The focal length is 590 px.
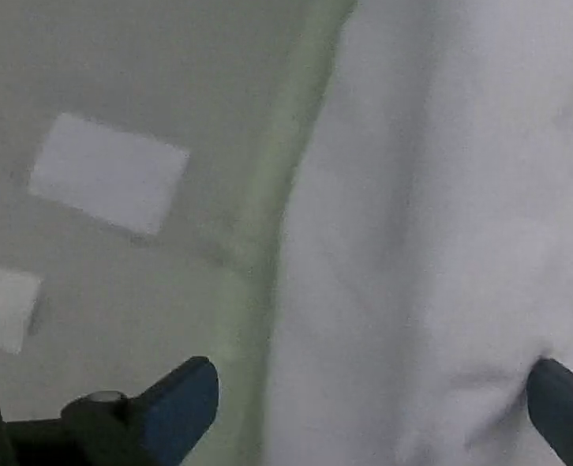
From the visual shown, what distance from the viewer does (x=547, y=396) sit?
122mm

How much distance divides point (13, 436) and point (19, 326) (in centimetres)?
11.1

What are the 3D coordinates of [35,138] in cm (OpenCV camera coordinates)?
(-9.9, -3.5, 21.5)

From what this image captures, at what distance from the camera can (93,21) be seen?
0.238 m

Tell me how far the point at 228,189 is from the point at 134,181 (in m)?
0.036

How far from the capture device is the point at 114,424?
94mm

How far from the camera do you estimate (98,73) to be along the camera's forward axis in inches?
9.05

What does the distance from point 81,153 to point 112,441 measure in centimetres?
15.3

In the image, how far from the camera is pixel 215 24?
24.9 centimetres

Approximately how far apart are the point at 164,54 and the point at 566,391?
0.199m

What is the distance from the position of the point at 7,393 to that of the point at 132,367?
4.6 cm

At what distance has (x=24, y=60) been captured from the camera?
22.5 cm

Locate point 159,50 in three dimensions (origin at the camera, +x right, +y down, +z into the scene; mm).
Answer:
(-55, -76, 238)

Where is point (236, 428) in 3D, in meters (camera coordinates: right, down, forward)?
(-0.018, 0.065, 0.191)

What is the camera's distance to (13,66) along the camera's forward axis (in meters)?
0.223

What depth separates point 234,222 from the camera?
21.9 centimetres

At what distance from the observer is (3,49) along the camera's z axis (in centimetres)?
22.5

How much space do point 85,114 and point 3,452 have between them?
0.545 ft
